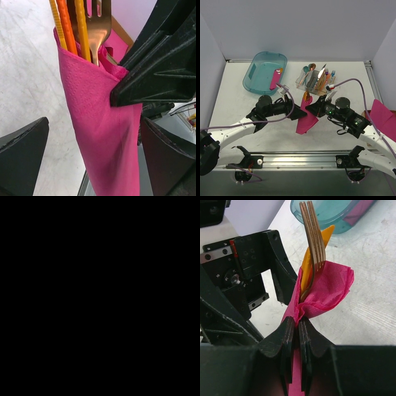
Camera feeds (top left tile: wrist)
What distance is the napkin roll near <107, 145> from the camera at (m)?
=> Around 0.135 m.
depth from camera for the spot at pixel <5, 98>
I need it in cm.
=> I'd say 33.3 cm.
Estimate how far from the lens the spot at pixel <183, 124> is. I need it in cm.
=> It's about 84.4 cm away.
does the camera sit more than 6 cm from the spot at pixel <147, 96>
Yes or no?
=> Yes
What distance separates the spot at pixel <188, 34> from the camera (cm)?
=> 12.5 cm, roughly.
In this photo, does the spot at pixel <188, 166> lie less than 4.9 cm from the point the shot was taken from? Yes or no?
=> No
